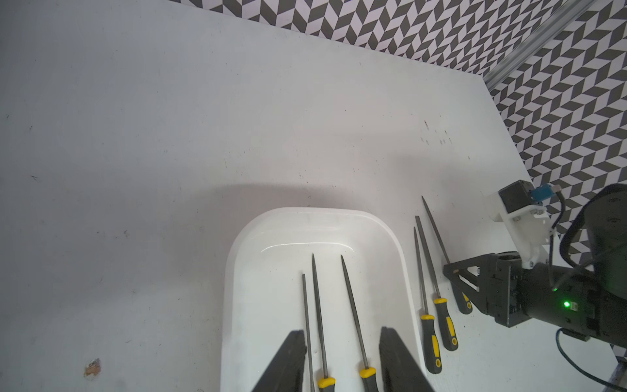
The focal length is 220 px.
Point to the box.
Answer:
(233, 271)

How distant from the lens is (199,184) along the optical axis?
0.239 metres

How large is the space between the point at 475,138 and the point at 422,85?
17.4cm

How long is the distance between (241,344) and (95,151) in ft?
0.739

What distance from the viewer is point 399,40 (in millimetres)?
479

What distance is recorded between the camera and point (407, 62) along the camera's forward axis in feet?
1.659

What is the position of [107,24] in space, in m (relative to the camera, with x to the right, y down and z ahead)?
(-0.262, -0.201, 0.260)

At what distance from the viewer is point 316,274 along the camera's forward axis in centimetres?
25.9

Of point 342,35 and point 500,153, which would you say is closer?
point 342,35

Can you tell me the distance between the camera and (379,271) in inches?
10.16

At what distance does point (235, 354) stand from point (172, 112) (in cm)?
25.5

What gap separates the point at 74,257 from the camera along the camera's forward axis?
18.3 cm

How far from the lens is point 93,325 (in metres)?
0.174

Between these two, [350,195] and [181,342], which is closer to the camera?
[181,342]

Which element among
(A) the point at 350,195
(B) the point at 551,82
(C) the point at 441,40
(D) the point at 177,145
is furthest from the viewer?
(B) the point at 551,82

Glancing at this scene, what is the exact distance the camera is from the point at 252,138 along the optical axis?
28.5cm

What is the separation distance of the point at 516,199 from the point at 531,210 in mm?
17

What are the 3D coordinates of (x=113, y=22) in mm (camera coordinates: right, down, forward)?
(-259, -207, 264)
